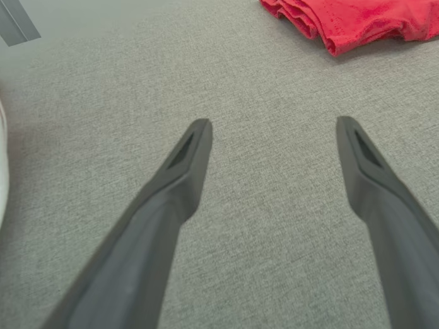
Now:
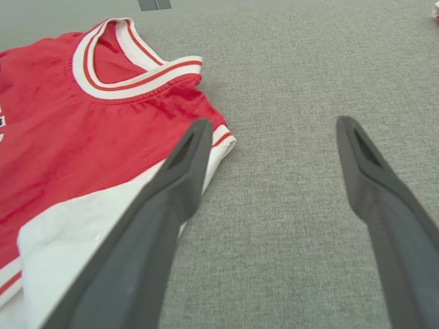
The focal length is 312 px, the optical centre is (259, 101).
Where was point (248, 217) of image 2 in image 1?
[87, 188]
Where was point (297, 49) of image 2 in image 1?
[140, 49]
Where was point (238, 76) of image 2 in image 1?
[84, 83]
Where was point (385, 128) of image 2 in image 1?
[205, 93]
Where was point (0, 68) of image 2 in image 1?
out of view
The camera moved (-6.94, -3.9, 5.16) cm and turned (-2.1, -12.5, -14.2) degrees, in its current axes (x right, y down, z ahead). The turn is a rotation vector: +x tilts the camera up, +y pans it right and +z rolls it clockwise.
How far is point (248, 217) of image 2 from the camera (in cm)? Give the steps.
In image 1: (87, 188)
Lens distortion: small
Corrected for the turn = (87, 188) rotated by (2.1, 12.5, 14.2) degrees = (155, 136)
Parallax in x = 155 - 248 = -93 px
Pixels from centre = 155 - 259 = -104 px
Depth = (focal length * move right - pixels from centre * move ahead) / parallax = (312 * (-6.94) - (-104) * 5.16) / (-93) = (-2165.28 - (-536.64)) / (-93) = -1628.64 / (-93) = 17.5 cm
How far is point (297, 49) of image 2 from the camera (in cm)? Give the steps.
In image 1: (140, 49)
Lens distortion: small
Corrected for the turn = (140, 49) rotated by (2.1, 12.5, 14.2) degrees = (228, 22)
Parallax in x = 228 - 297 = -69 px
Pixels from centre = 228 - 259 = -31 px
Depth = (focal length * move right - pixels from centre * move ahead) / parallax = (312 * (-6.94) - (-31) * 5.16) / (-69) = (-2165.28 - (-159.96)) / (-69) = -2005.32 / (-69) = 29.1 cm
